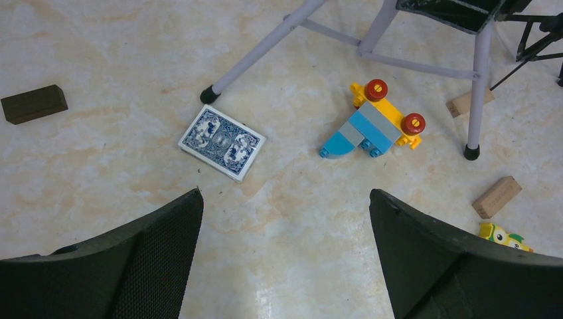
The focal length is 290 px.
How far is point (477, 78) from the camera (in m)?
0.319
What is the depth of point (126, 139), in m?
0.358
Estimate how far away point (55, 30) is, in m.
0.382
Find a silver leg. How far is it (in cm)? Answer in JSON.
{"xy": [483, 36], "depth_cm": 28.2}
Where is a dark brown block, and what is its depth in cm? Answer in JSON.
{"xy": [42, 102], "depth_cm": 34.2}
